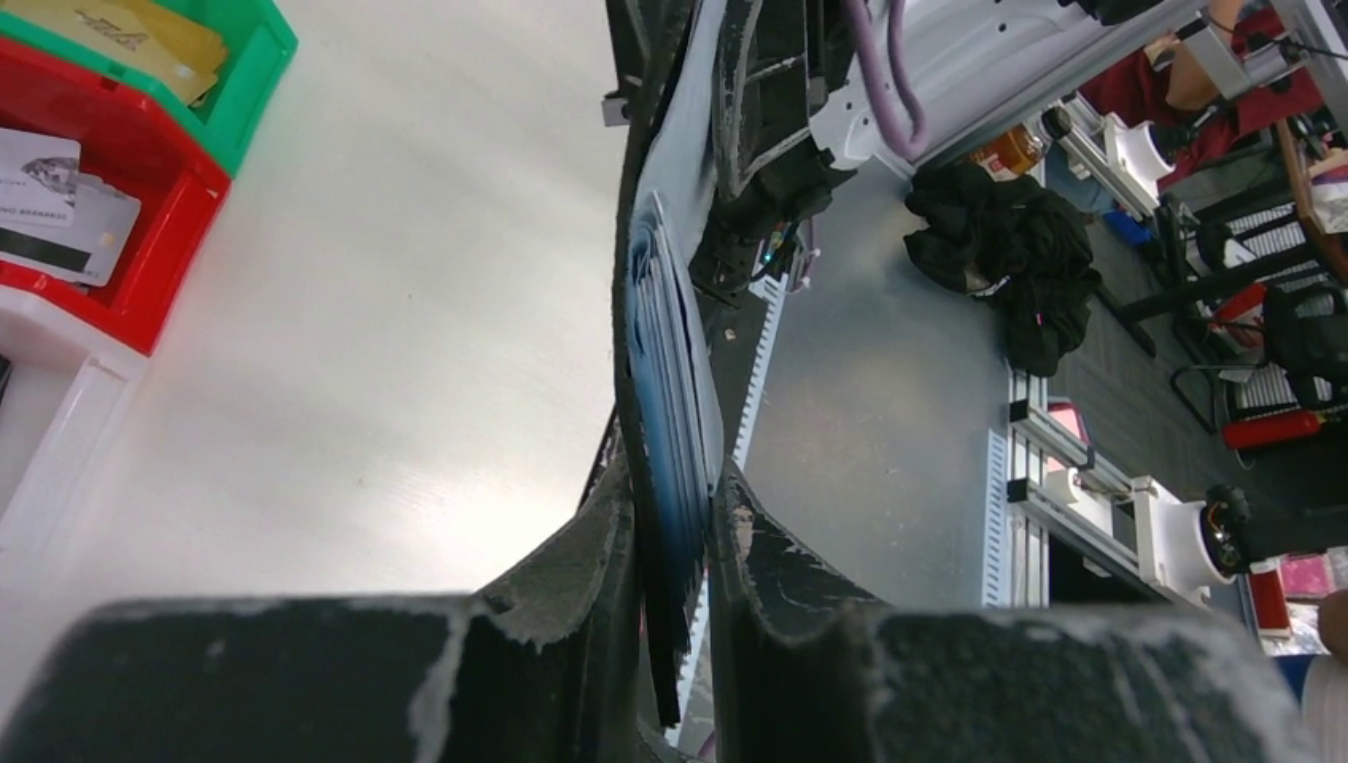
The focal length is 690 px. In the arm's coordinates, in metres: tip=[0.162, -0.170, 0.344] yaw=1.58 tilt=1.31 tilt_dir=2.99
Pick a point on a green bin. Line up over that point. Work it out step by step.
Green bin: pixel (231, 94)
Going straight down, the gripper lands at: (391, 593)
Error right in the image ≈ -0.141 m
Error up in the image ≈ 0.281 m
Image right, in the arm's axes = (cos(yaw), sin(yaw)) = (cos(1.58), sin(1.58)) = (-0.009, 1.000)
Image up, in the arm's axes = (-sin(yaw), cos(yaw)) = (-1.000, -0.009)
Move = error right * image right + error up * image up = -0.141 * (-0.009, 1.000) + 0.281 * (-1.000, -0.009) = (-0.280, -0.144) m
Target = tip + move = (0.162, -0.170) + (-0.280, -0.144) = (-0.118, -0.314) m
Length of the move = sqrt((-0.280)^2 + (-0.144)^2) = 0.315 m
Lined up already (within 0.02 m)? 0.315 >= 0.02, so no
